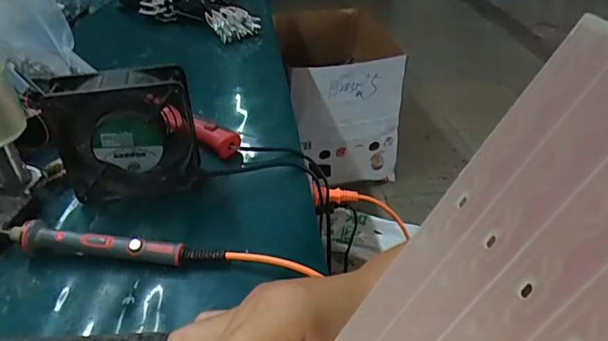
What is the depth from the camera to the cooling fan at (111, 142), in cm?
45.0
